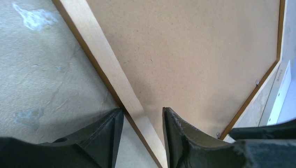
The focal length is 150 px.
Prompt: Work out how far left or right the pale wooden moulding at (104, 59) is from the claw.
Response: Roughly 2.7 cm to the left for the pale wooden moulding at (104, 59).

Prompt: How far past the fingertips, in the pointing direction, is the pale wooden moulding at (104, 59)?
Response: 1.1 cm or so.

